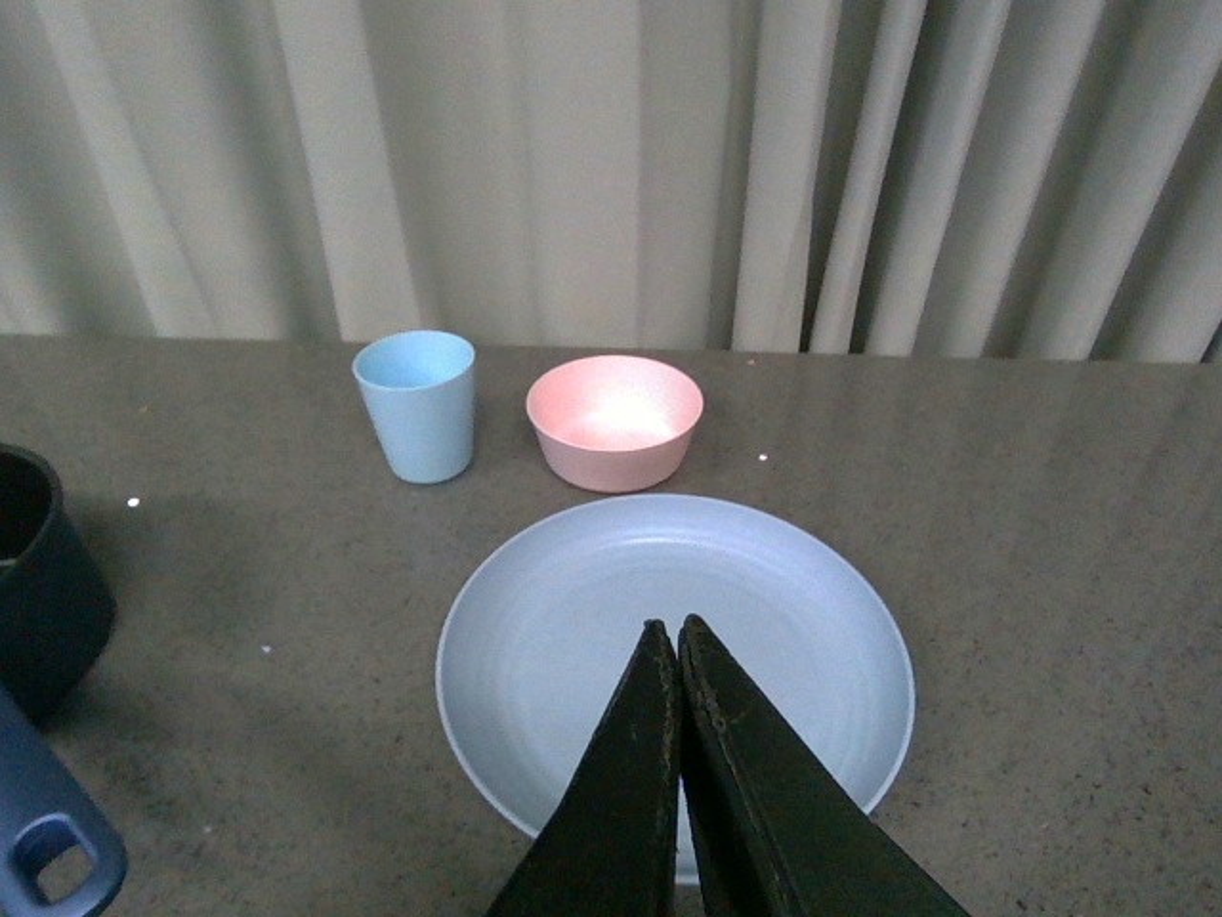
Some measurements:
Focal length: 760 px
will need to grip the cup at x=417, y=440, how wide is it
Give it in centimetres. 6.6 cm
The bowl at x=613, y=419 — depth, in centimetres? 57.6 cm
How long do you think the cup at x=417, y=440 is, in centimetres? 10.3 cm
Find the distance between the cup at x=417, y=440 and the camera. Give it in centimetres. 49.5 cm
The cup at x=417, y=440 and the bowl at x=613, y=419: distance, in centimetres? 15.3 cm
